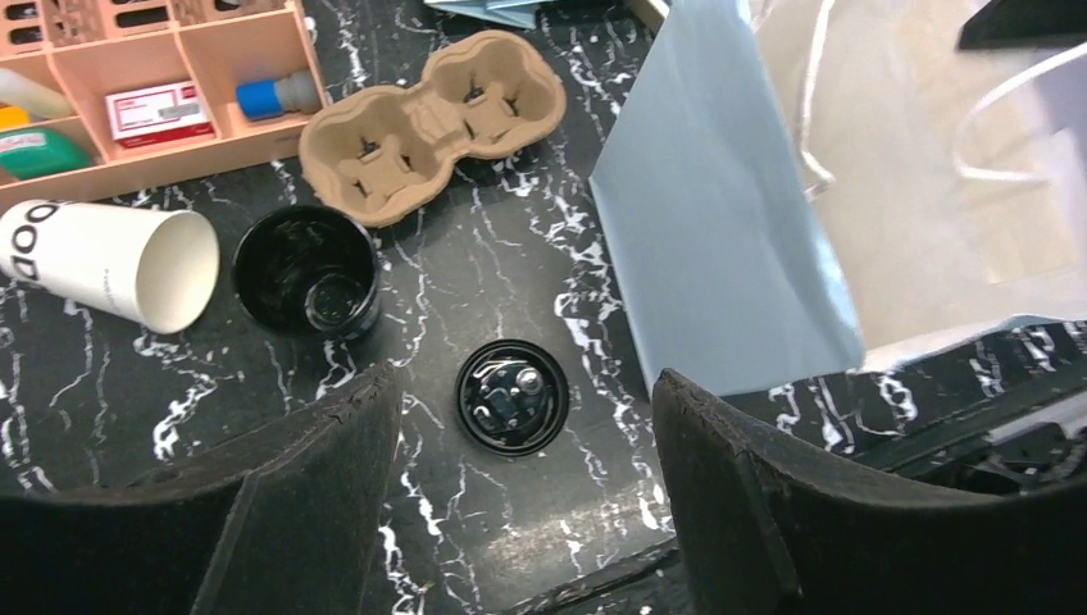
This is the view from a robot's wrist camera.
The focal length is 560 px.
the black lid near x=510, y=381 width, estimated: 3.4 inches
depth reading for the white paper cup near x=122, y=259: 13.8 inches
